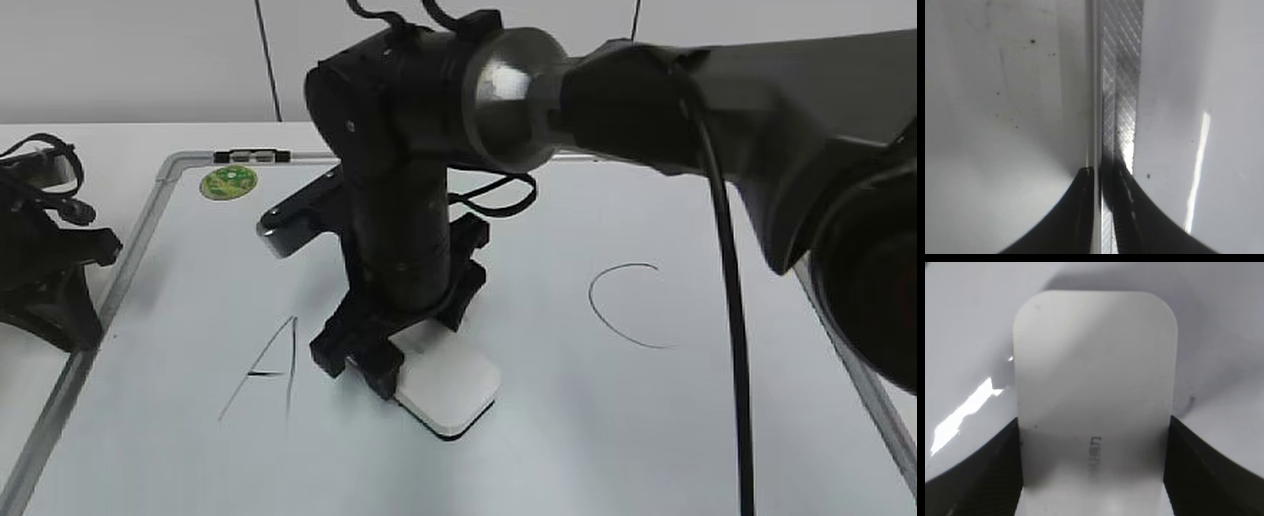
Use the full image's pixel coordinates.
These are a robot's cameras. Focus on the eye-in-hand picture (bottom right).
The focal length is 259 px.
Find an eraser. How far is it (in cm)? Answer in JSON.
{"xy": [1094, 405], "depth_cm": 10.4}
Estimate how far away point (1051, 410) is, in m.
0.104
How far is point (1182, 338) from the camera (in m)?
0.135
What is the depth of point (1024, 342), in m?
0.098
